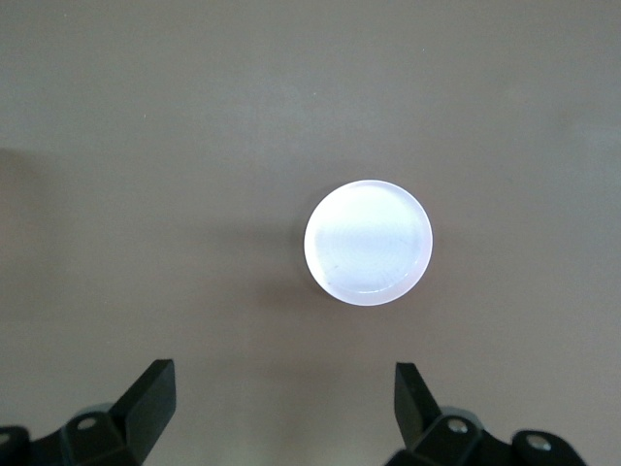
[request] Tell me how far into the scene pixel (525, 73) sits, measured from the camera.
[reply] 52 cm
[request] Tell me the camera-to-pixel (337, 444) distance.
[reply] 62 cm
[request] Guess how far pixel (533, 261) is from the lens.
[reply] 57 cm
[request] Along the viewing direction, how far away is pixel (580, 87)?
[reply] 53 cm
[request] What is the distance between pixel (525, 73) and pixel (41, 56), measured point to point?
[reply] 67 cm
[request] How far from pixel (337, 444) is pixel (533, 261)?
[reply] 43 cm
